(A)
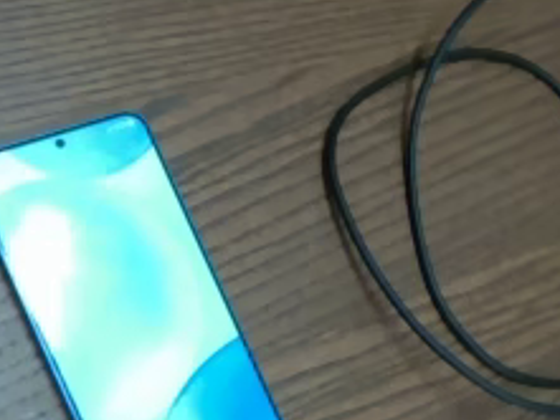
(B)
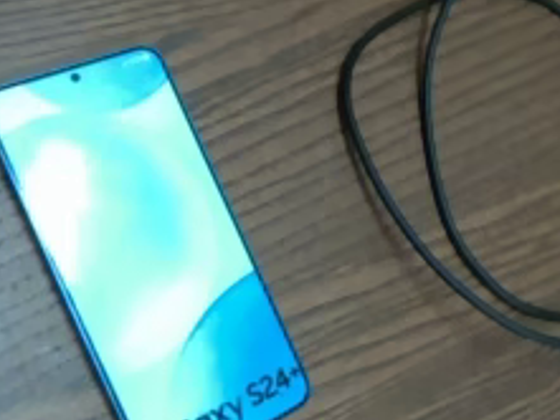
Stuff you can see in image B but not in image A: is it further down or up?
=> down
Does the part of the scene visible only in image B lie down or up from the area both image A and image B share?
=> down
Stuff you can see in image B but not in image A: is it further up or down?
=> down
